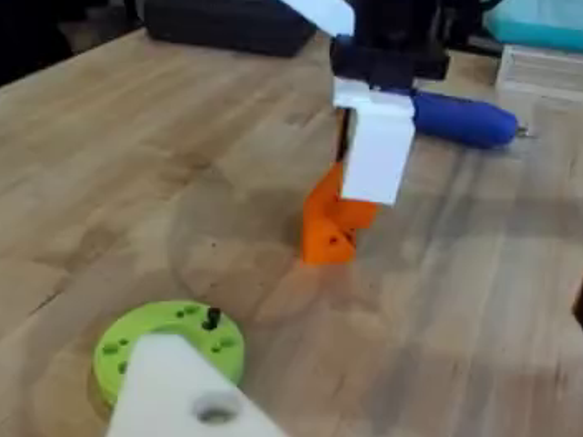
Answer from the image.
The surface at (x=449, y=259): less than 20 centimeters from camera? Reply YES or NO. NO
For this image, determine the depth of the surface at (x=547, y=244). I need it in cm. 50.8 centimeters
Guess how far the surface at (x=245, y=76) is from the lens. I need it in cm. 80.3 centimeters
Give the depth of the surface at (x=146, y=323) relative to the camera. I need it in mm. 376 millimeters
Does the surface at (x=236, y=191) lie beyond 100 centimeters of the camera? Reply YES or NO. NO
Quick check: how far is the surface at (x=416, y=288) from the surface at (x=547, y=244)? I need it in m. 0.141 meters
